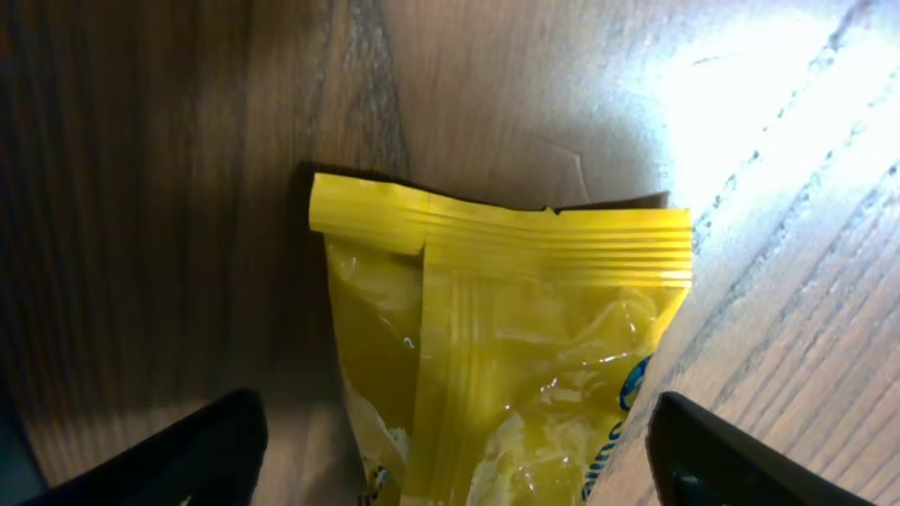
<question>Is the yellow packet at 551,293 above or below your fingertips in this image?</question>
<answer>Above.</answer>
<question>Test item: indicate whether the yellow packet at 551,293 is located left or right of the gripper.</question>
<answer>Right.</answer>
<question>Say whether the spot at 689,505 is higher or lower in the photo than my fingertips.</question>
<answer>Lower.</answer>
